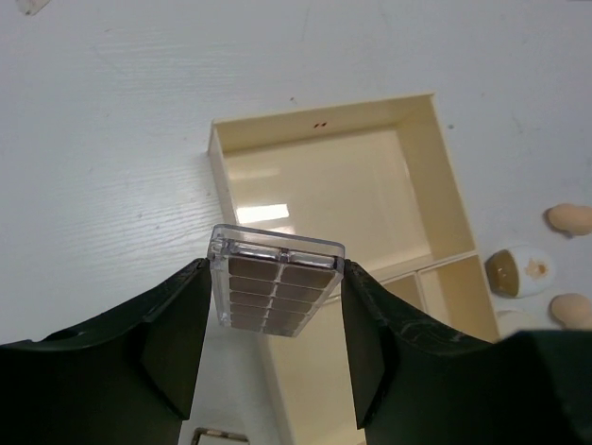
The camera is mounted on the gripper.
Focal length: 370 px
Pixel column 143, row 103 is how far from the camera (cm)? 35.9
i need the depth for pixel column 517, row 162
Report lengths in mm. 492
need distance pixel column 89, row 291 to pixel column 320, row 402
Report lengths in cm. 24.3
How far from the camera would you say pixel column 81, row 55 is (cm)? 34.8
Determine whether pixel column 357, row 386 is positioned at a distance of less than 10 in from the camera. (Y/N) Y
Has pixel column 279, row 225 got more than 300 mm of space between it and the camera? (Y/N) Y
